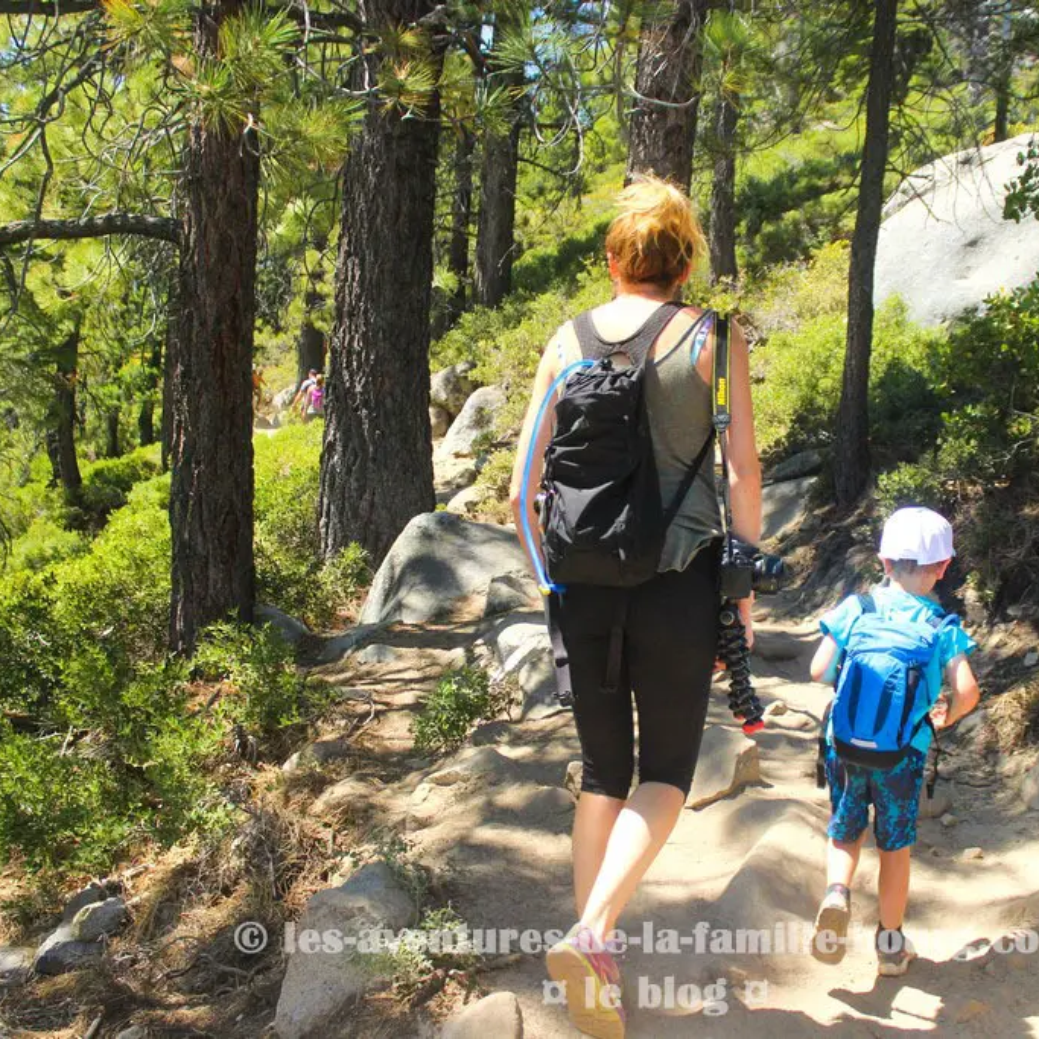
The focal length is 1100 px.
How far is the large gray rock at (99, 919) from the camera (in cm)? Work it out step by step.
Endpoints: (70, 929), (127, 911)
Physical size ≈ 21.7 cm
Size in the image = √((127 − 70)² + (929 − 911)²) = 60 px
Distance = focal length × physical size / size in the image = 1100 × 21.7 / 60 = 397.8 cm
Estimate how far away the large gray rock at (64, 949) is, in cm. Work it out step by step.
Endpoints: (36, 951), (103, 951)
Physical size ≈ 23.8 cm
Size in the image = 103 − 36 = 67 px
Distance = focal length × physical size / size in the image = 1100 × 23.8 / 67 = 390.7 cm
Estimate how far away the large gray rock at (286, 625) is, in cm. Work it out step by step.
Endpoints: (256, 605), (306, 641)
Physical size ≈ 37.7 cm
Size in the image = √((306 − 256)² + (641 − 605)²) = 62 px
Distance = focal length × physical size / size in the image = 1100 × 37.7 / 62 = 668.9 cm
